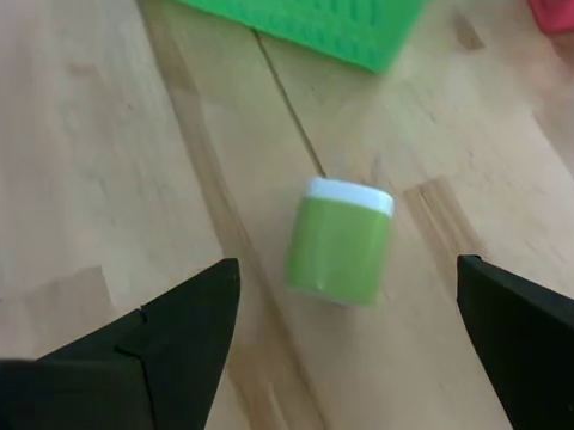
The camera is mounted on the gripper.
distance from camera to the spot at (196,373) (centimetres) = 8.0
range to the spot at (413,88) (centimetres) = 15.7
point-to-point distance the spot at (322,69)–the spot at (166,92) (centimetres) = 6.7
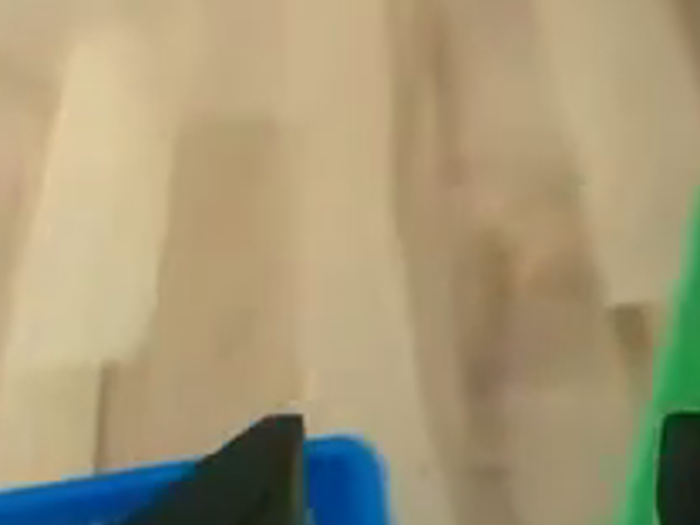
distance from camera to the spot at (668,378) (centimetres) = 22.7
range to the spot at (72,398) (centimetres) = 31.1
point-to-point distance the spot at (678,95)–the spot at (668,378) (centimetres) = 15.3
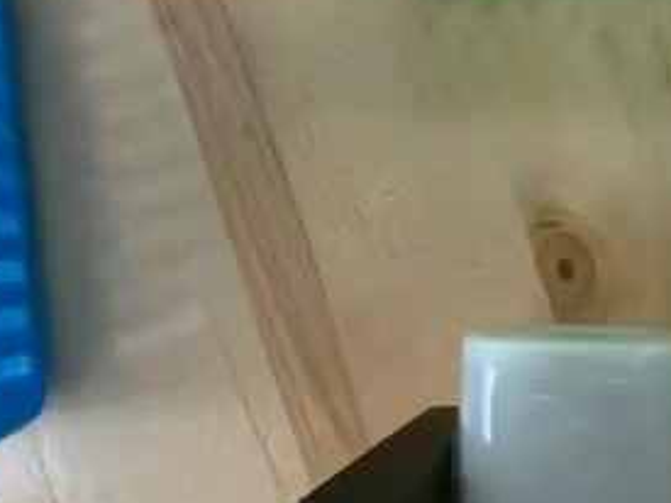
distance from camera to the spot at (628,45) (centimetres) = 10.2
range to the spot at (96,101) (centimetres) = 13.3
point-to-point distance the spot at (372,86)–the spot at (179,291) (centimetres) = 4.3
